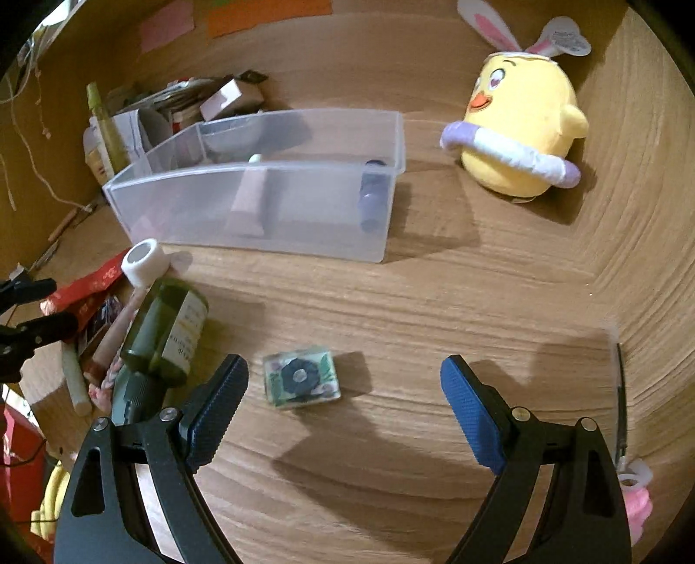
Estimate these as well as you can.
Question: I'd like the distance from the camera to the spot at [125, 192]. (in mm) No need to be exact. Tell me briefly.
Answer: 165 millimetres.

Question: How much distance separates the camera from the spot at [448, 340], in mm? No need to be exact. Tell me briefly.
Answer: Roughly 145 millimetres.

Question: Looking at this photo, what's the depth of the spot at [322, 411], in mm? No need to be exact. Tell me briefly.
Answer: About 122 millimetres from the camera.

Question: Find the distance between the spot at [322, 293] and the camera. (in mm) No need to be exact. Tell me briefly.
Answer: Somewhere near 172 millimetres.

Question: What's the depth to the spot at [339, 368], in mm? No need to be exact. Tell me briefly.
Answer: Close to 138 millimetres.

